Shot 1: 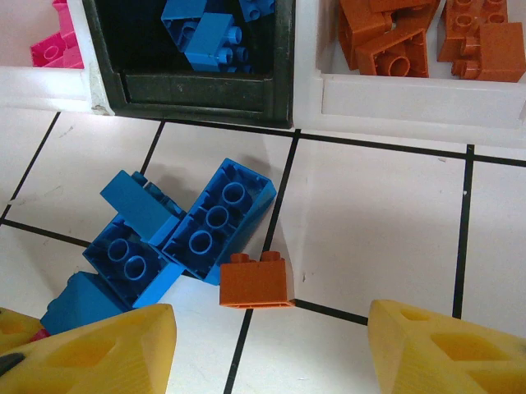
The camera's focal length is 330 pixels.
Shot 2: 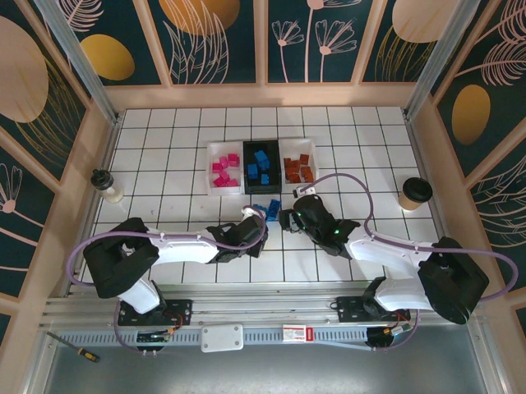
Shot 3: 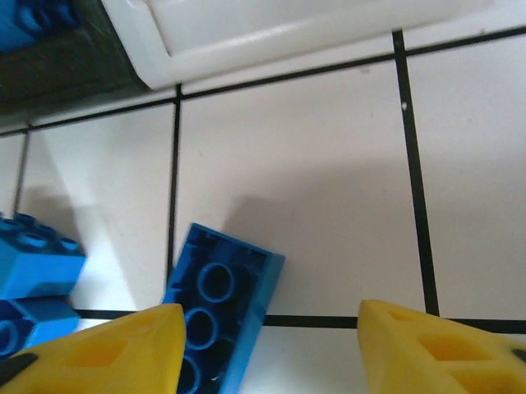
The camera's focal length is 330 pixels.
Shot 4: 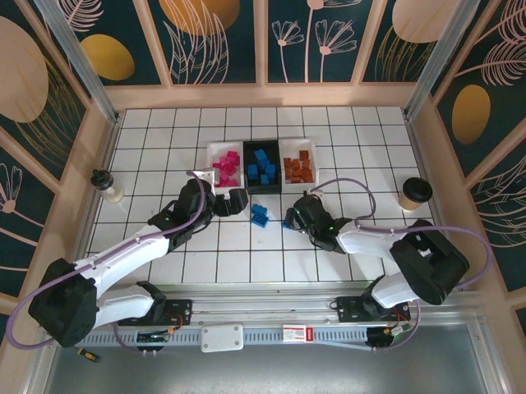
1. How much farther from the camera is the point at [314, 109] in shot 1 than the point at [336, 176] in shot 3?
4.4 cm
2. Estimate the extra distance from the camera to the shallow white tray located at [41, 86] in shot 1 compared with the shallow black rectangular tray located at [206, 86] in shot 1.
about 3.6 cm
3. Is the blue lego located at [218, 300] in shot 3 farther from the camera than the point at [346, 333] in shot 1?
no
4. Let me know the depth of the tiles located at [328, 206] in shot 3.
about 12.3 cm
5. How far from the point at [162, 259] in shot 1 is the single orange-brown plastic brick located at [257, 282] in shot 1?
about 6.0 cm
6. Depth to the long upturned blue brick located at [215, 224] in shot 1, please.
about 18.0 cm
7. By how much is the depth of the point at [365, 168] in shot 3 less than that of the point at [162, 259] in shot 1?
5.6 cm
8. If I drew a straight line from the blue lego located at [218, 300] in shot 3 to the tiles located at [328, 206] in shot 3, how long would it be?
about 5.3 cm
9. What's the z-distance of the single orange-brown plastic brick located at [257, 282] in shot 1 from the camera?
about 14.9 cm
